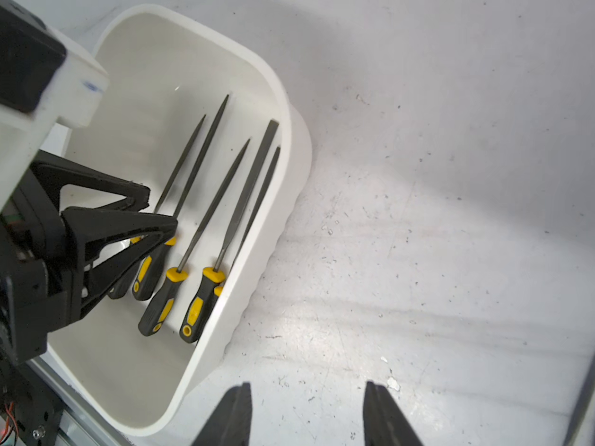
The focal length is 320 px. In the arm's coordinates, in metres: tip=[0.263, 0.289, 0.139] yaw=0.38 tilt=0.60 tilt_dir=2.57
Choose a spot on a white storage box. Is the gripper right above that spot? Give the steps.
White storage box: pixel (174, 65)
Spot straight below the gripper: (381, 305)
Error right in the picture ~ -0.156 m
Error up in the picture ~ 0.167 m
Picture right, in the arm's axes = (cos(yaw), sin(yaw)) = (cos(0.38), sin(0.38)) = (0.929, 0.371)
Picture up, in the arm's axes = (-sin(yaw), cos(yaw)) = (-0.371, 0.929)
Move = error right * picture right + error up * picture up = -0.156 * (0.929, 0.371) + 0.167 * (-0.371, 0.929) = (-0.207, 0.097) m
New position = tip + move = (0.263, 0.289) + (-0.207, 0.097) = (0.056, 0.386) m
Distance to move = sqrt((-0.207)**2 + 0.097**2) = 0.229 m
Lined up (within 0.02 m)? 0.229 >= 0.02, so no
